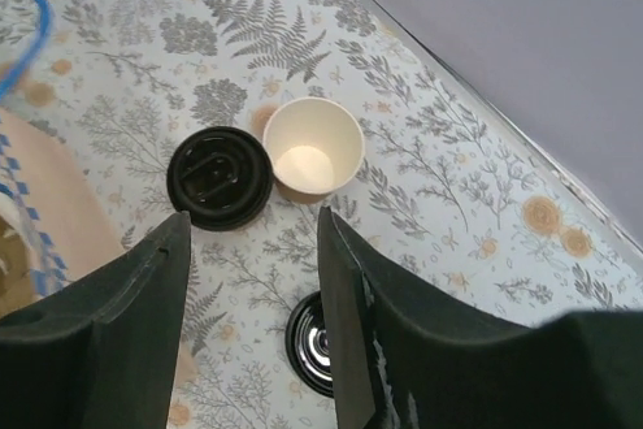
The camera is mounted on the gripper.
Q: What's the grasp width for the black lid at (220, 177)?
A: The real-world width of the black lid at (220, 177) is close to 8.5 cm.
